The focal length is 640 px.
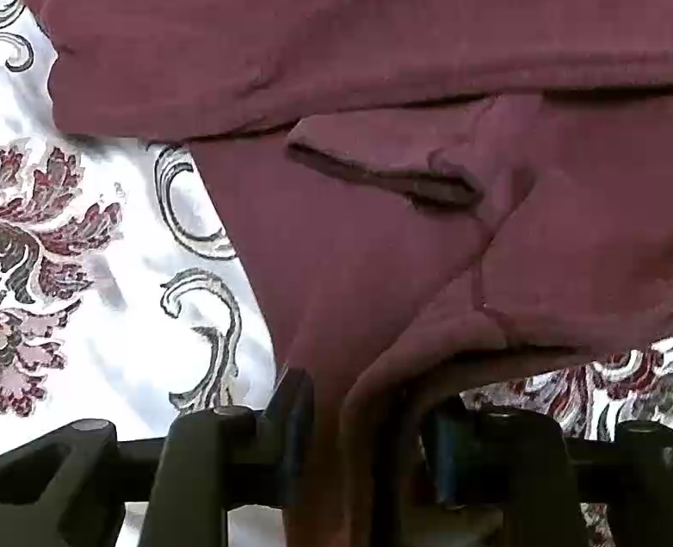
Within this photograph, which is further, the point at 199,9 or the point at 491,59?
the point at 199,9

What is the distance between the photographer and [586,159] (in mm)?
203

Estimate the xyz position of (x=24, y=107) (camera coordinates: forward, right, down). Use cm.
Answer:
(32.4, -17.7, -9.1)

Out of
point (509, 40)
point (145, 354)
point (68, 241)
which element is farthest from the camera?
point (68, 241)

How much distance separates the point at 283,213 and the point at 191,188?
5.6cm

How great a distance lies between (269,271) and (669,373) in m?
0.150

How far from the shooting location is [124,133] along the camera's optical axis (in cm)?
28.8

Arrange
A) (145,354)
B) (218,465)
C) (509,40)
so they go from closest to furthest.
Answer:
1. (218,465)
2. (509,40)
3. (145,354)

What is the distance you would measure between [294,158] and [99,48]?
13.4 centimetres

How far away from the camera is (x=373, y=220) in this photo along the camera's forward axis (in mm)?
231

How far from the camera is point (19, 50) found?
34.3 cm

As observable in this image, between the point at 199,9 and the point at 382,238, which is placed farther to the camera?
the point at 199,9

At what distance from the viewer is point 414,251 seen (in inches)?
8.70

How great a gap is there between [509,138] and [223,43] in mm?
147

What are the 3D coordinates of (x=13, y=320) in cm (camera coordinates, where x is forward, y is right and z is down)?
(26.4, -14.6, 2.3)

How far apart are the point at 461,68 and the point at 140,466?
190 mm

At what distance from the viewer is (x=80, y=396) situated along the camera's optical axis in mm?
248

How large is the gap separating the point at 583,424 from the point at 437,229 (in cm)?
8.3

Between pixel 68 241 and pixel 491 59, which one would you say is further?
pixel 68 241

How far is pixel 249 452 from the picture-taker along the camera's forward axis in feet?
0.321

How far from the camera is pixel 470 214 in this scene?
218mm

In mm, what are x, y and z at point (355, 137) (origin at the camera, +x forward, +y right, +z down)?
(242, 7, -52)

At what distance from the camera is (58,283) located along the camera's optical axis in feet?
0.910
